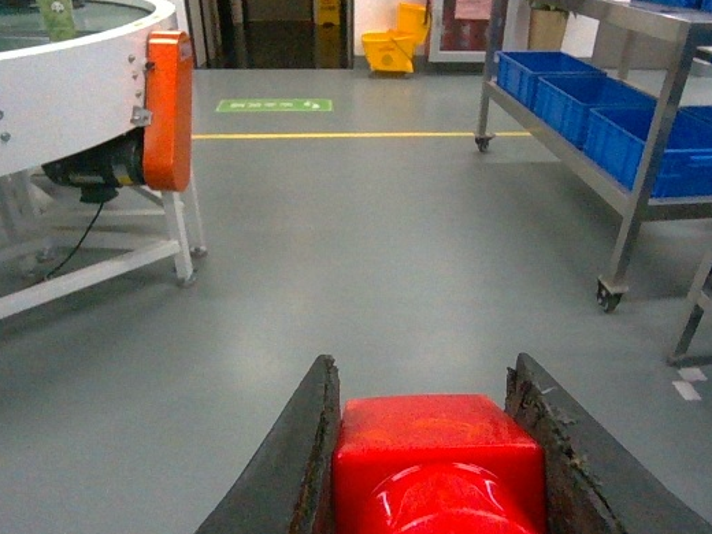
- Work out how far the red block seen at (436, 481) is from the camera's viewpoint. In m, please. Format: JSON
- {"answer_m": 0.077}
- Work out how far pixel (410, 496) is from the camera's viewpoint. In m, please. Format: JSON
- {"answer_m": 0.076}
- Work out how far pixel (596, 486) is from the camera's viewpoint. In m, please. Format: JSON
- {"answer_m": 0.068}
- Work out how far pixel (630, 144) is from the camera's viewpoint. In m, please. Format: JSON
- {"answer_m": 1.665}
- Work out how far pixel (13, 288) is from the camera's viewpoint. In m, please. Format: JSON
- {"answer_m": 1.878}
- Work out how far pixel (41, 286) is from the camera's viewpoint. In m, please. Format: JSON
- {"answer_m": 1.611}
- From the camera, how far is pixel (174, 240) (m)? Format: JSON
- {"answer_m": 1.838}
